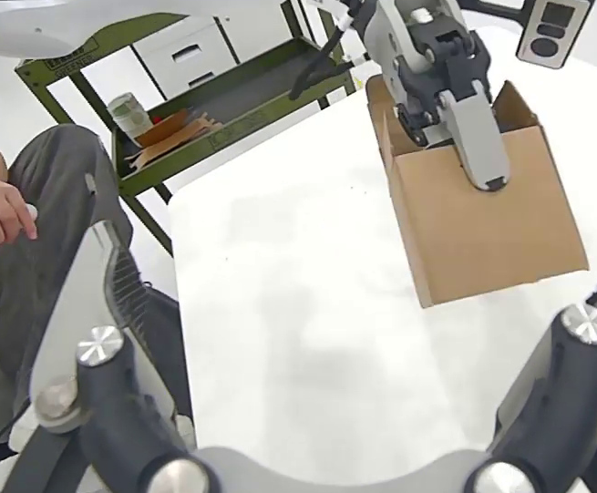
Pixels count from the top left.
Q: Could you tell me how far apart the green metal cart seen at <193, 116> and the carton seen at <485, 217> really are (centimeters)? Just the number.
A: 103.4
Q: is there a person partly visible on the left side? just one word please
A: yes
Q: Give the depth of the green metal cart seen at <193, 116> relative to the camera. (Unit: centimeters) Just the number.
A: 112.5
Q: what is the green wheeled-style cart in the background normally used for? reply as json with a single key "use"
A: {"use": "holding and moving tools or supplies around"}
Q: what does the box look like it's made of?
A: brown cardboard
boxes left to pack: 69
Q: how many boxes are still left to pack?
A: there are 69 boxes left to pack.
